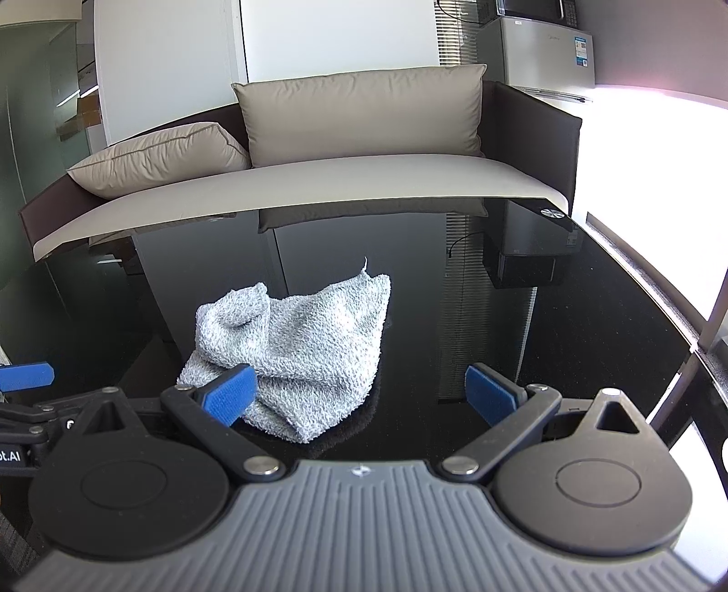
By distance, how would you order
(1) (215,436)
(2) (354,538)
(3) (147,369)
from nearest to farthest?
1. (2) (354,538)
2. (1) (215,436)
3. (3) (147,369)

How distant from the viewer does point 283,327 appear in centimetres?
27.2

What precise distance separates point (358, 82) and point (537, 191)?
773 mm

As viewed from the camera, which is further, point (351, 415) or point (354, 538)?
point (351, 415)

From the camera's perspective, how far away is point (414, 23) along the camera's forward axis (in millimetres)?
1059

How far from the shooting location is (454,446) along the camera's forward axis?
0.591 feet

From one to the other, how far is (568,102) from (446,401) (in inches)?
62.49

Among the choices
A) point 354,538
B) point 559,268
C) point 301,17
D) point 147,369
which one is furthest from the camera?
point 301,17

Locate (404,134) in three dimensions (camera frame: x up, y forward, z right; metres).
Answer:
(0.563, 1.154, 0.158)

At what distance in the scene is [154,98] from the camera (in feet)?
4.042

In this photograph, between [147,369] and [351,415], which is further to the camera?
[147,369]

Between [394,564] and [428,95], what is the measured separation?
4.296 feet

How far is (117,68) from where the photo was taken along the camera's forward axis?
1.108m

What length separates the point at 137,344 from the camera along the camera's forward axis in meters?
0.286

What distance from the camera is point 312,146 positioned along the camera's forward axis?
120.0 centimetres

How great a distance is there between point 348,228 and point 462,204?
7.98 inches

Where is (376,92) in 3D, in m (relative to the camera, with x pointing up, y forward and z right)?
(0.716, 1.100, 0.052)

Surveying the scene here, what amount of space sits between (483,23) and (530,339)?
1.829 meters

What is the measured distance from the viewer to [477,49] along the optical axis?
4.650 feet

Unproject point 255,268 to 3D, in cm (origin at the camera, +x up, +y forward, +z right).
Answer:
(2.3, 40.5, -13.2)

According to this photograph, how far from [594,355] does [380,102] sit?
115.8 cm

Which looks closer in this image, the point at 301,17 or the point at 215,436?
the point at 215,436

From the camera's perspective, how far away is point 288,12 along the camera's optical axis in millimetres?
1039
